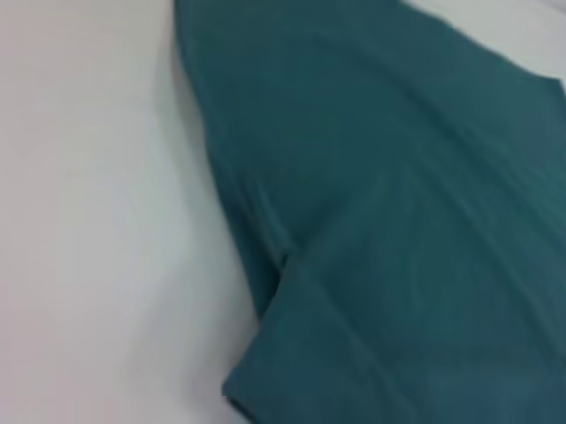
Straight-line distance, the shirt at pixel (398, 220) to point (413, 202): 31 millimetres.
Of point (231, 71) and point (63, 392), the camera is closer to point (63, 392).
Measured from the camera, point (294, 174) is 356 millimetres away.
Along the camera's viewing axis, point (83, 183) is 276 millimetres out.
